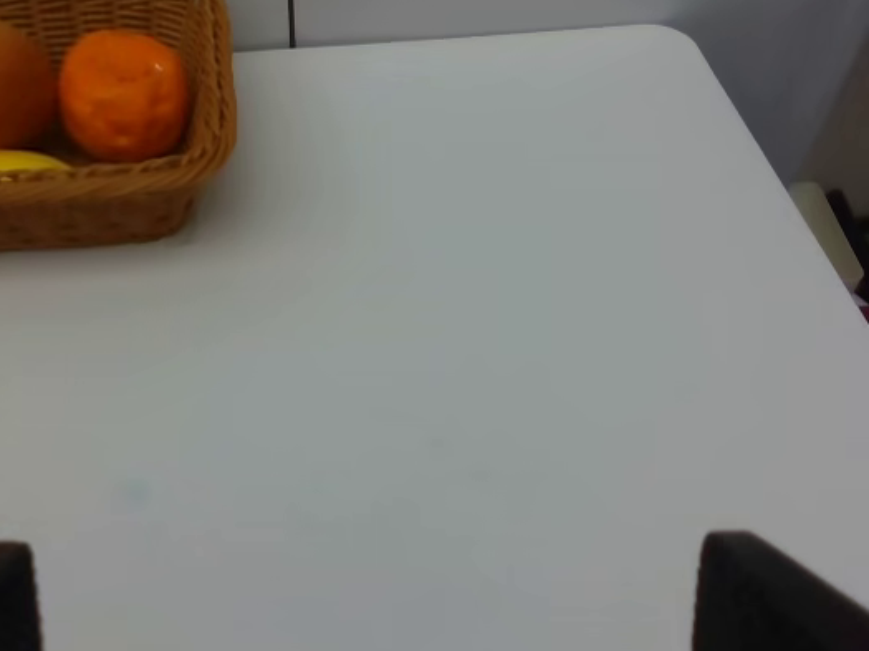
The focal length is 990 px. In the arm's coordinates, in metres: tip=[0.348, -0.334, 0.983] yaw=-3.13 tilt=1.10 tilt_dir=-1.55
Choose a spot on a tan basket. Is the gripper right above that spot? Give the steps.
Tan basket: pixel (9, 214)
Where the gripper would land: below the image
Offset right in the image: about -0.161 m
Offset up in the image: about 0.297 m
Image right, in the arm's axes = (cos(yaw), sin(yaw)) = (cos(-3.13), sin(-3.13)) = (-1.000, -0.012)
Image up, in the arm's axes = (-sin(yaw), cos(yaw)) = (0.012, -1.000)
Move = offset right * image right + offset up * image up = -0.161 * (-1.000, -0.012) + 0.297 * (0.012, -1.000) = (0.165, -0.295) m
Goal = tip + move = (0.348, -0.334) + (0.165, -0.295) = (0.513, -0.629) m
Distance to move = sqrt(0.165^2 + (-0.295)^2) = 0.338 m
Lined up (within 0.02 m)? 0.338 >= 0.02, so no
